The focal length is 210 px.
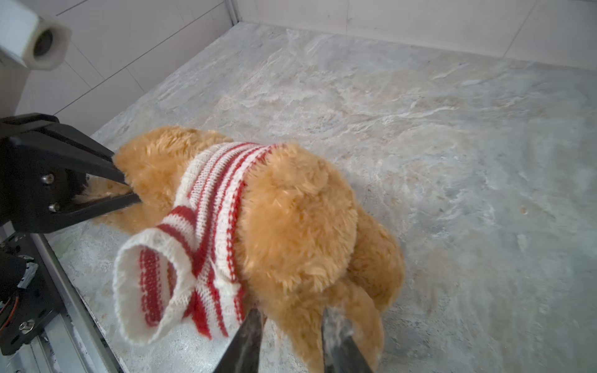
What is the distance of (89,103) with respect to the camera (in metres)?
0.53

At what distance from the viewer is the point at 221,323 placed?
0.11 metres

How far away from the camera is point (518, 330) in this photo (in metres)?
0.20

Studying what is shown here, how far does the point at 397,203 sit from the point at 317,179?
0.705 feet

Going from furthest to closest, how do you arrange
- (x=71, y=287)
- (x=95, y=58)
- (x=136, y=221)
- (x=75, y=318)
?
(x=95, y=58), (x=71, y=287), (x=75, y=318), (x=136, y=221)

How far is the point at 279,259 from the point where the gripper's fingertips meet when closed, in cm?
2.5

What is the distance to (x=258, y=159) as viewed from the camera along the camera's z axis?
11.9cm

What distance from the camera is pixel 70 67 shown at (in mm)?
479

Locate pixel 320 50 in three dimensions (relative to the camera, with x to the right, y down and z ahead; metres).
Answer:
(0.079, -0.337, 0.506)

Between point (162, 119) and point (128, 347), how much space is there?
415 millimetres

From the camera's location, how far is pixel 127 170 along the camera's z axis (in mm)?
161

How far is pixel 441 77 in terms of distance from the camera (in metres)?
0.39

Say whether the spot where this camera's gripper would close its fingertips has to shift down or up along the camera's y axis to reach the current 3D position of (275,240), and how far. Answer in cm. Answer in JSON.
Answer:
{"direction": "up", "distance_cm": 3.2}

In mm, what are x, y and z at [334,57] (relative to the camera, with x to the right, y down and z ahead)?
(108, -307, 481)

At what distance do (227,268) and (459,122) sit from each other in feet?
1.32

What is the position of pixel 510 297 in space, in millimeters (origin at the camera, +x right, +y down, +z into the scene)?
(227, 91, 213)

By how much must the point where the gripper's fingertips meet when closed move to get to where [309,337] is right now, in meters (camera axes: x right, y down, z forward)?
(0.013, 0.015, 0.013)

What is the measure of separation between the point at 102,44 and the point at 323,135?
22.82 inches

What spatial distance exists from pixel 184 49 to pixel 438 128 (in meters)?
0.71

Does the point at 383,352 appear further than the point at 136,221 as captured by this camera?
Yes

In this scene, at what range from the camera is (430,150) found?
31.3 centimetres

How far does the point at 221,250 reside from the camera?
10.7cm

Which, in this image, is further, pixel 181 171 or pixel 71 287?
pixel 71 287

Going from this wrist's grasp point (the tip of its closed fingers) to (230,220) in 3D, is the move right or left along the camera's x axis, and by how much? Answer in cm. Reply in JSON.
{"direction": "left", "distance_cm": 2.8}

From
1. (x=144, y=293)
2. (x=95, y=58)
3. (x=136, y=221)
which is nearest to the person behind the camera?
(x=144, y=293)

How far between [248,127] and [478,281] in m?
0.40
